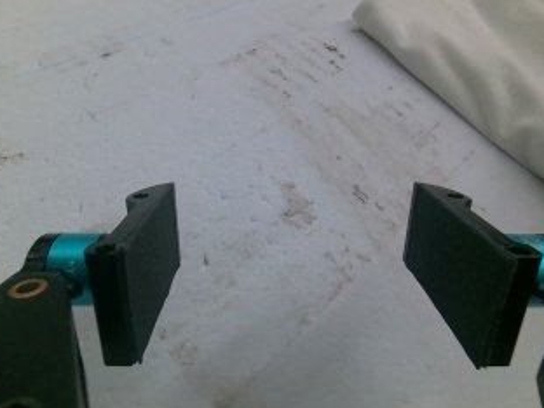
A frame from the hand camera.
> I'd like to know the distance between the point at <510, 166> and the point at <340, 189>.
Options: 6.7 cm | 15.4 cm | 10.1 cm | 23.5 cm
10.1 cm
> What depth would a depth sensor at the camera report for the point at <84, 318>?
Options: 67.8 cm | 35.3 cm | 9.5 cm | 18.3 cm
9.5 cm
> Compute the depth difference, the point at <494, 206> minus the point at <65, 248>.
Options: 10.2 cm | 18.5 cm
10.2 cm
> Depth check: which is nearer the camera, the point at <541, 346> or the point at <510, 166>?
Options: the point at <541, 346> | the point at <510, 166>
the point at <541, 346>
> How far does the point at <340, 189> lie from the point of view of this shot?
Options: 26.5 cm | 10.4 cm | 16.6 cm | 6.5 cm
16.6 cm
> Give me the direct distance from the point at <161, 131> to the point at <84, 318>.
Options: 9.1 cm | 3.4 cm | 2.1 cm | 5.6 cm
9.1 cm
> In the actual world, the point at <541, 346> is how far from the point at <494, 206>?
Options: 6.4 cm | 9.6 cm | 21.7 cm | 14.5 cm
6.4 cm
